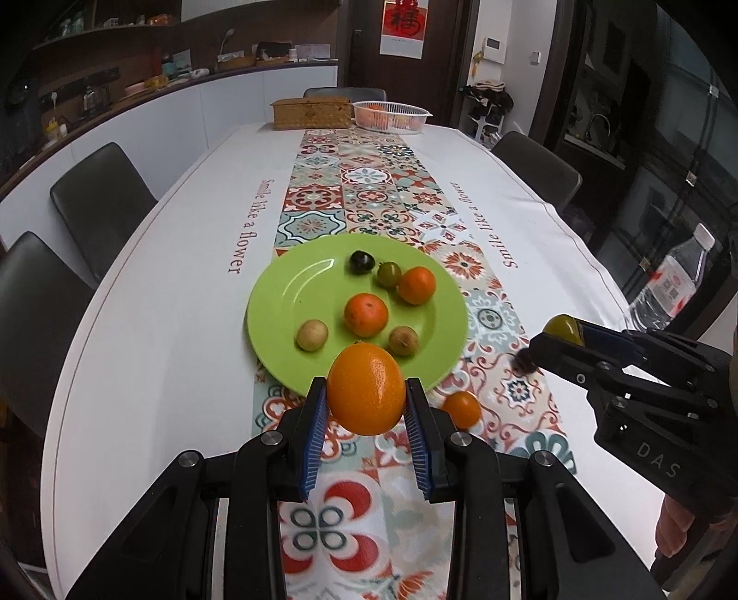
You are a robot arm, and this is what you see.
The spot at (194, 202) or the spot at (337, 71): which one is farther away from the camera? the spot at (337, 71)
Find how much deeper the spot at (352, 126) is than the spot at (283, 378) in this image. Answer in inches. 22.8 in
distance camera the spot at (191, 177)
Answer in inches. 20.6 in
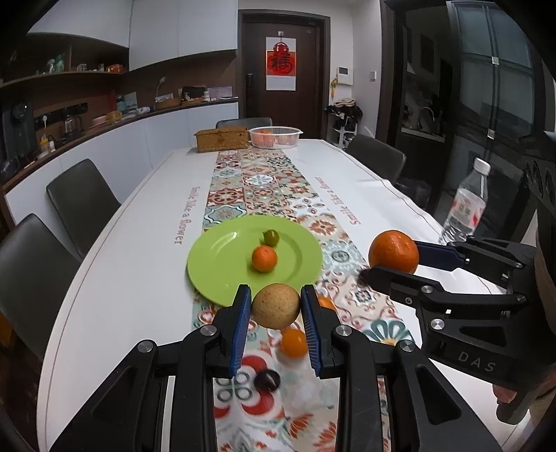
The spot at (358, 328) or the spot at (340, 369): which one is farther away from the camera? the spot at (358, 328)
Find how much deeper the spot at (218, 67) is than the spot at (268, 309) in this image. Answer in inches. 57.1 in
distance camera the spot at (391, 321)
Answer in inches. 10.0 in
